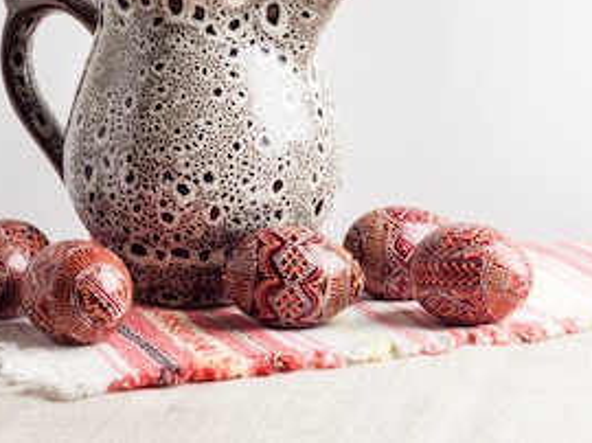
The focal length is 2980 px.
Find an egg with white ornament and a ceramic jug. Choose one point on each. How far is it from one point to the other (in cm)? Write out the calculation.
Egg with white ornament: at (470, 275), depth ≈ 124.1 cm
Ceramic jug: at (189, 117), depth ≈ 126.0 cm
Offset across the image ≈ 13.6 cm
Depth offset = 126.0 - 124.1 = 1.9 cm
Distance = √(offset across the image² + depth offset²) = √(13.6² + 1.9²) = 13.7 cm
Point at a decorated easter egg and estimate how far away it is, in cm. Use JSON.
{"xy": [290, 277], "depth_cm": 123.0}
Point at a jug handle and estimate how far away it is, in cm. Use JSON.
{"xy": [25, 69], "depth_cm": 134.1}
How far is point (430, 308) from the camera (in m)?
1.250
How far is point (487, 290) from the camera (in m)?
1.241
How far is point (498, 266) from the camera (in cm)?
124.0
